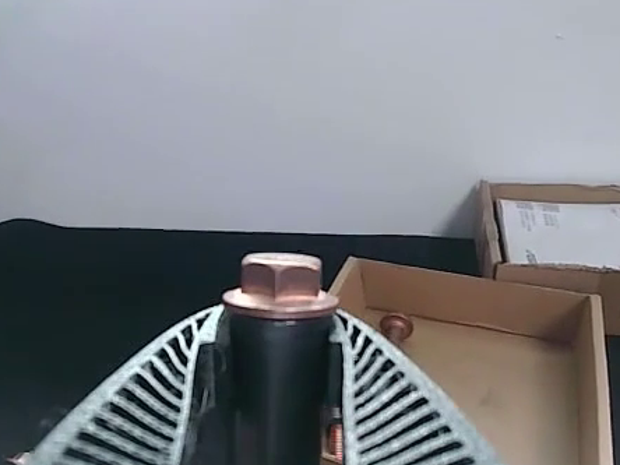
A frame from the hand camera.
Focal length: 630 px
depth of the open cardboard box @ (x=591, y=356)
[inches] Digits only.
16.7

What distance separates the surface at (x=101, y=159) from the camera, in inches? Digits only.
25.2

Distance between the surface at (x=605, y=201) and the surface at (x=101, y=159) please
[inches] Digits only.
19.0

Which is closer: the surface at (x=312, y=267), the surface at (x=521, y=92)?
surface at (x=312, y=267)

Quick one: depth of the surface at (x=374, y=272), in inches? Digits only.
20.7

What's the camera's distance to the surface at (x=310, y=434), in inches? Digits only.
5.0

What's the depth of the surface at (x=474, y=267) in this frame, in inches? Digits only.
22.8

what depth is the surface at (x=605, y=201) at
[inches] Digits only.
22.7

